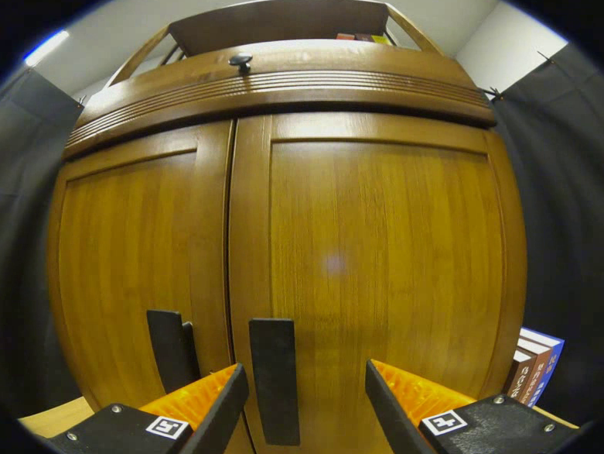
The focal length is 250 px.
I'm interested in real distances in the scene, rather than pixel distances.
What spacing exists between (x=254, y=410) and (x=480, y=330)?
0.24m

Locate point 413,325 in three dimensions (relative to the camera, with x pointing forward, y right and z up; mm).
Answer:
(186, 99, -95)

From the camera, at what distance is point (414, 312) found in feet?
0.62

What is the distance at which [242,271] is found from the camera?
0.650ft

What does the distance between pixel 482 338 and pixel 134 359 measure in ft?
1.22

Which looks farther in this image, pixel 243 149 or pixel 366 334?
pixel 243 149

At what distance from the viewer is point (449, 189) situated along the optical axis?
0.20m

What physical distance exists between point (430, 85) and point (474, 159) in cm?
11.5

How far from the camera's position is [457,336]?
181 millimetres

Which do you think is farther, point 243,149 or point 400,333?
point 243,149

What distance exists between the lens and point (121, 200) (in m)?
0.21

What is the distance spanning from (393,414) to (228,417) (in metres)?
0.08

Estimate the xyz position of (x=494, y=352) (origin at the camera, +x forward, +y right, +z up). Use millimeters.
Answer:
(174, 212, -146)

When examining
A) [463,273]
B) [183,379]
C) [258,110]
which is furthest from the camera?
[258,110]

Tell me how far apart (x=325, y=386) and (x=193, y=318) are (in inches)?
5.50

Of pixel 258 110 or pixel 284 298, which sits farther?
pixel 258 110

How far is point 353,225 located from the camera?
202mm

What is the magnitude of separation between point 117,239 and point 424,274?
30.2 cm

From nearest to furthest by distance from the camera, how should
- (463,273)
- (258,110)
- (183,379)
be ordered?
(183,379) < (463,273) < (258,110)

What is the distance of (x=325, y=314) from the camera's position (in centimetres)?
19.2

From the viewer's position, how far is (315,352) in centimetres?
18.6

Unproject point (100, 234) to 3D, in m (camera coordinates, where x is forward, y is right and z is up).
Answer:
(0.210, -0.224, -0.002)

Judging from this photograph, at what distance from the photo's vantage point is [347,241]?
20.0cm
